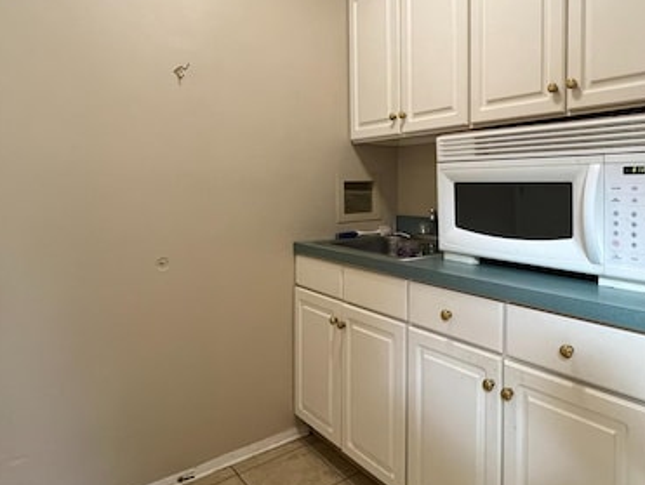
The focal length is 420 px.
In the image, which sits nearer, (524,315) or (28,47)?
(524,315)

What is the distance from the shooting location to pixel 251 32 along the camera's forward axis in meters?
1.77

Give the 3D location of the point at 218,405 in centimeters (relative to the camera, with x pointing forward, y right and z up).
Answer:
(192, -39, -65)

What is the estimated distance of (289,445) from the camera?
2.06 metres

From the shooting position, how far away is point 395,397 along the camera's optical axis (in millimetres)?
1447

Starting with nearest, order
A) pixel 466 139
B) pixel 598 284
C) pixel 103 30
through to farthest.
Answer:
pixel 598 284
pixel 466 139
pixel 103 30

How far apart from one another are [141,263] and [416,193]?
4.11 ft

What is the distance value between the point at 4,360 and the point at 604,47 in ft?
6.60

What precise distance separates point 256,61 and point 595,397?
5.58 ft

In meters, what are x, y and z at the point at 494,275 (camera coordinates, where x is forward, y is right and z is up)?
(1.14, 0.50, -0.09)

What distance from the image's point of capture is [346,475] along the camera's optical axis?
181 centimetres

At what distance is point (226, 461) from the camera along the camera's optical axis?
6.41 ft

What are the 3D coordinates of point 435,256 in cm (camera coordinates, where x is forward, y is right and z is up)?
(150, 43, -5)

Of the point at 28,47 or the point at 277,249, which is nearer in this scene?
the point at 28,47

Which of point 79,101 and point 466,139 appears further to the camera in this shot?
point 79,101

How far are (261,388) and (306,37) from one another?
159 centimetres

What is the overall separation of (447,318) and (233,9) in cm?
148

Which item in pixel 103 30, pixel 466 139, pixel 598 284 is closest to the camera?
pixel 598 284

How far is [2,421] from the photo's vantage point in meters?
1.58

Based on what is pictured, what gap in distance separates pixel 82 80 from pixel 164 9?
391mm

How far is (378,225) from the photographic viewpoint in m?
2.19

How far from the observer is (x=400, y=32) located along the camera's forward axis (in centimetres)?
164

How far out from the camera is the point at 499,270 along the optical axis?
1210 millimetres
